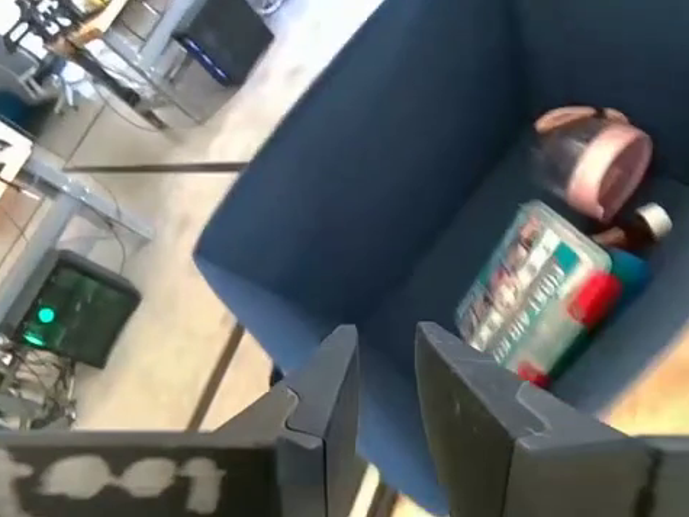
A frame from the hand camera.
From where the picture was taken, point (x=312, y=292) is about 0.470 meters away.
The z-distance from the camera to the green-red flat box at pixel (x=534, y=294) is 0.396 meters.
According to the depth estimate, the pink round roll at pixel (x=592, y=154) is 0.428 meters from the camera.
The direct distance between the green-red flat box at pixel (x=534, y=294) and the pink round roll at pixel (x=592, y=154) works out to 0.146 meters.
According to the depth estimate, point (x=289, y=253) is 0.432 meters from the camera.
